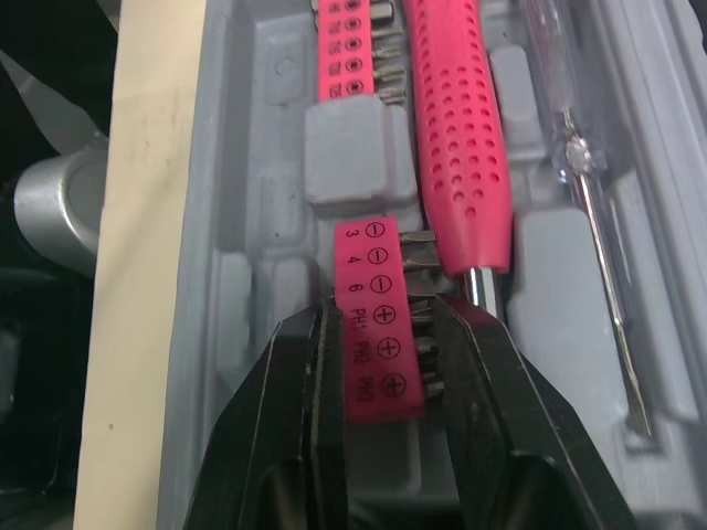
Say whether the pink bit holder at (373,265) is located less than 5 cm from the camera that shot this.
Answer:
No.
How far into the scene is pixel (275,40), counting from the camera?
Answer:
15.0 cm.
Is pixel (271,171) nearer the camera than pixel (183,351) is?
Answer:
No.
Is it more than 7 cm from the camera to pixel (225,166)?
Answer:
Yes.
